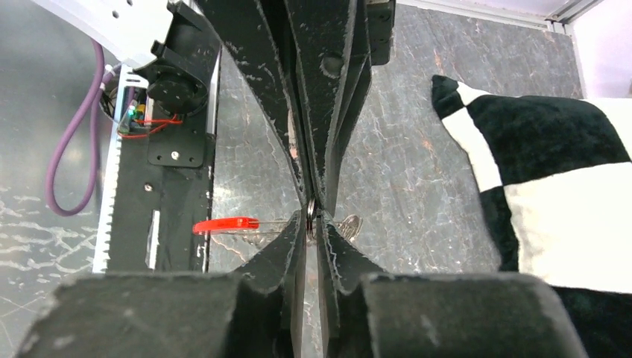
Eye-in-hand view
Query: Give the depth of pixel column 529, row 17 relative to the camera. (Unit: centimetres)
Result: 67 centimetres
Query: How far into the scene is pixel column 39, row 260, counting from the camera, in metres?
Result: 0.37 metres
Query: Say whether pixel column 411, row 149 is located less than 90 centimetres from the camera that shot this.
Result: yes
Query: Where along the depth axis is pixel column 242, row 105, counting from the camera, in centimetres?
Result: 47 centimetres
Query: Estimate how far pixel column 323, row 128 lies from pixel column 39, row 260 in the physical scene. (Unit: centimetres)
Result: 42 centimetres
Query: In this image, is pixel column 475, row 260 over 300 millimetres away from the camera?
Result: yes
